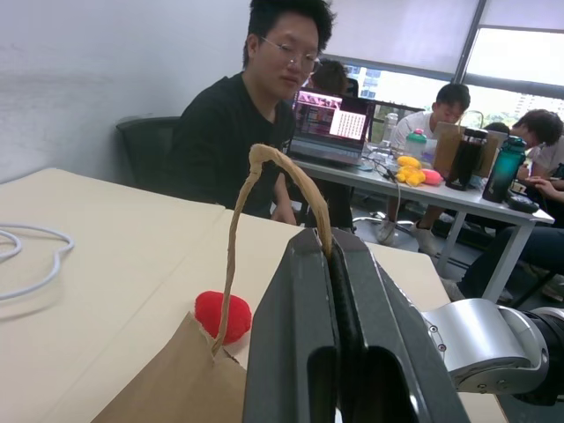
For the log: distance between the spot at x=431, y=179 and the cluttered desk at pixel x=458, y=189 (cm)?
10.3 centimeters
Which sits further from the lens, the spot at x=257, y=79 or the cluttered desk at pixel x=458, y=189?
the cluttered desk at pixel x=458, y=189
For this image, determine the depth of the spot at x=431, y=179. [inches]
44.8 inches
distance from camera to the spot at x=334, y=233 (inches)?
3.5 inches
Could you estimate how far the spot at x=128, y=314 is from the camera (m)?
0.410 meters
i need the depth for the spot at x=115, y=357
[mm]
349 millimeters
